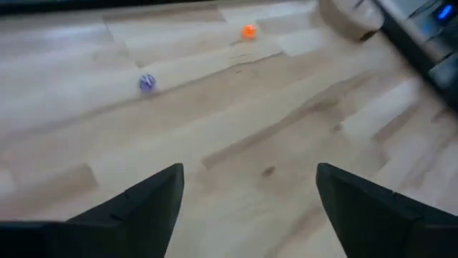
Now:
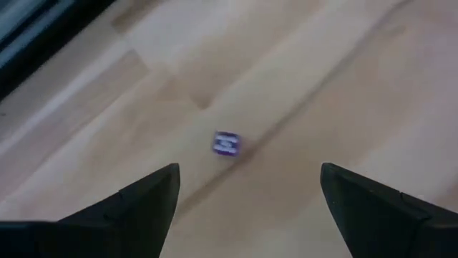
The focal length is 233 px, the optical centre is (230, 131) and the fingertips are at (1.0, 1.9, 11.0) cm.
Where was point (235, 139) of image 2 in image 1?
[152, 80]
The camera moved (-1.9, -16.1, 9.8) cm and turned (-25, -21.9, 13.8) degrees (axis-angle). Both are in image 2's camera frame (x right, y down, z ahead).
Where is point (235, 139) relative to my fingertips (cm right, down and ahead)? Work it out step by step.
In image 1: (152, 80)
Lens distortion: small
Without the rotation = (152, 80) rotated by (25, 21.9, -13.8) degrees = (214, -25)
Parallax in y = -25 − 139 = -164 px
Pixels from centre = -25 − 131 = -156 px
Depth = (focal length × move down − pixels from centre × move ahead) ÷ parallax = (233 × (-16.1) − (-156) × 9.8) ÷ (-164) = (-3751.3 − (-1528.8)) ÷ (-164) = -2222.5 ÷ (-164) = 13.6 cm
Right of the camera = (x − centre x) × depth ÷ focal length = (235 − 230) × 13.6 ÷ 233 = 0.3 cm
Down from the camera = (y − centre y) × depth ÷ focal length = (139 − 131) × 13.6 ÷ 233 = 0.5 cm
Offset = (right, down, depth) − fingertips = (0.3, 0.5, 13.6) − (1.0, 1.9, 11.0) = (-0.7, -1.4, 2.6) cm
Would the fingertips close on that exact spot? no
